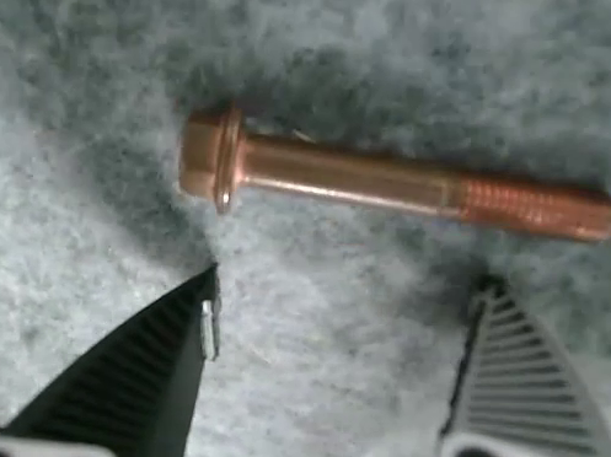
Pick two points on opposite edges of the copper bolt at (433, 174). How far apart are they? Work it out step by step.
Physical size ~ 6.8 cm
Endpoints: (180, 154), (578, 186)
Size in the image = sqrt((578 - 180)**2 + (186 - 154)**2) = 399 px
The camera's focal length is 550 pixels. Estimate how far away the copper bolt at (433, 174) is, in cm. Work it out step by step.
Distance = focal length * physical size / size in the image = 550 * 6.8 / 399 = 9.4 cm
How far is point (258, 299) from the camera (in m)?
0.12
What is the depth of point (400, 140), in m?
0.10
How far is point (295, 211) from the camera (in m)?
0.11
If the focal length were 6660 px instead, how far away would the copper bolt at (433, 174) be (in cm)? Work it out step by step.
Distance = focal length * physical size / size in the image = 6660 * 6.8 / 399 = 113.5 cm
